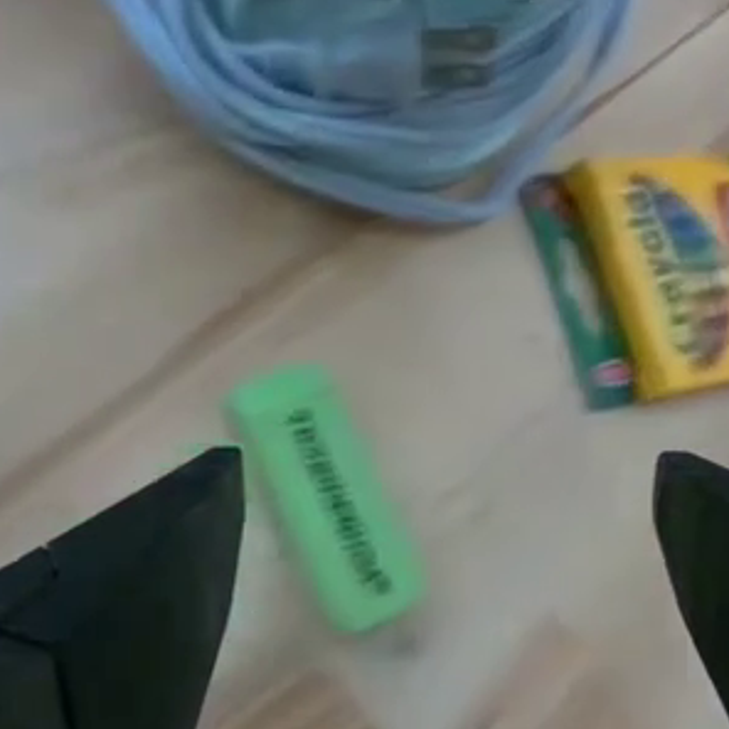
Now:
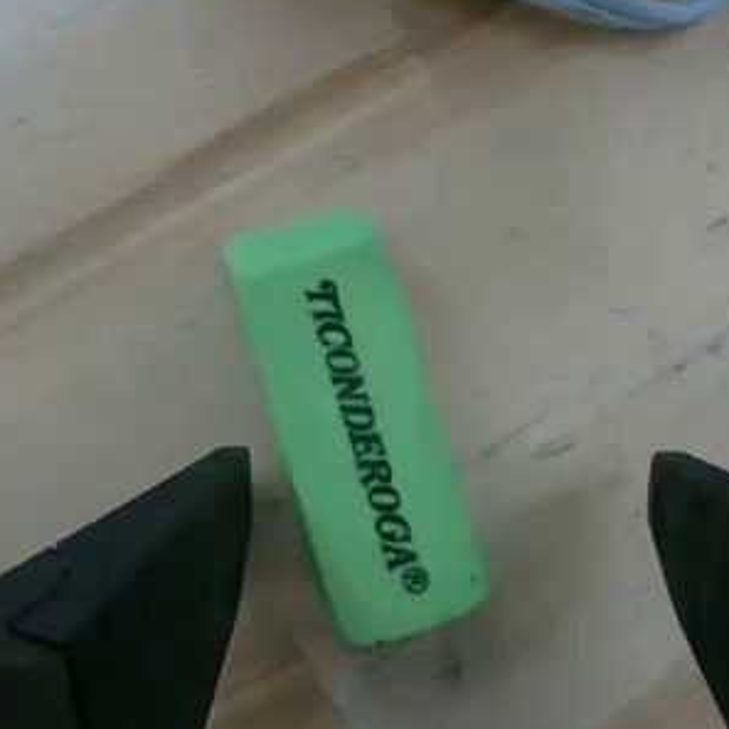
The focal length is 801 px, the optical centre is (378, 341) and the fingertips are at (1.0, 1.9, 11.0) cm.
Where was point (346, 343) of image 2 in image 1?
[318, 448]
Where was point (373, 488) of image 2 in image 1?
[347, 534]
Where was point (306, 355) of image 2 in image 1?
[294, 458]
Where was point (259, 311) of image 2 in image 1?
[263, 435]
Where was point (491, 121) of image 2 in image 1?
[379, 295]
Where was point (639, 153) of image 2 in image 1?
[472, 304]
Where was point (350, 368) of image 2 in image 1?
[324, 462]
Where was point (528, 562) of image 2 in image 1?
[441, 570]
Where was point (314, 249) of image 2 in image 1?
[290, 393]
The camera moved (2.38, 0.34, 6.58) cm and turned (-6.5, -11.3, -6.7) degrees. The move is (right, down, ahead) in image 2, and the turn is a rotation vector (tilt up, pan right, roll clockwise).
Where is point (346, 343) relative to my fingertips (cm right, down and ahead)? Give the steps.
Match in image 1: (318, 448)
Lens distortion: small
Corrected for the turn = (318, 448) rotated by (6.5, 11.3, 6.7) degrees = (469, 358)
Disparity in x = 469 - 346 = 123 px
Pixels from centre = 469 - 378 = 91 px
Depth = (focal length * move right - pixels from centre * move ahead) / disparity = (801 * 2.38 - 91 * 6.58) / 123 = (1906.38 - 598.78) / 123 = 1307.6 / 123 = 10.6 cm
Right of the camera = (x - centre x) * depth / focal length = (346 - 378) * 10.6 / 801 = -0.4 cm
Down from the camera = (y - centre y) * depth / focal length = (343 - 341) * 10.6 / 801 = 0.0 cm
From the fingertips = (right, down, depth) - fingertips = (-0.4, 0.0, 10.6) - (1.0, 1.9, 11.0) = (-1.4, -1.9, -0.4) cm
Is that point where the fingertips would close? no
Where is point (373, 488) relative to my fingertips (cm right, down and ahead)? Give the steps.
Match in image 1: (347, 534)
Lens distortion: small
Corrected for the turn = (347, 534) rotated by (6.5, 11.3, 6.7) degrees = (488, 446)
Disparity in x = 488 - 373 = 115 px
Pixels from centre = 488 - 378 = 110 px
Depth = (focal length * move right - pixels from centre * move ahead) / disparity = (801 * 2.38 - 110 * 6.58) / 115 = (1906.38 - 723.8) / 115 = 1182.58 / 115 = 10.3 cm
Right of the camera = (x - centre x) * depth / focal length = (373 - 378) * 10.3 / 801 = -0.1 cm
Down from the camera = (y - centre y) * depth / focal length = (488 - 341) * 10.3 / 801 = 1.9 cm
From the fingertips = (right, down, depth) - fingertips = (-0.1, 1.9, 10.3) - (1.0, 1.9, 11.0) = (-1.1, 0.0, -0.7) cm
Is that point where the fingertips would close? yes
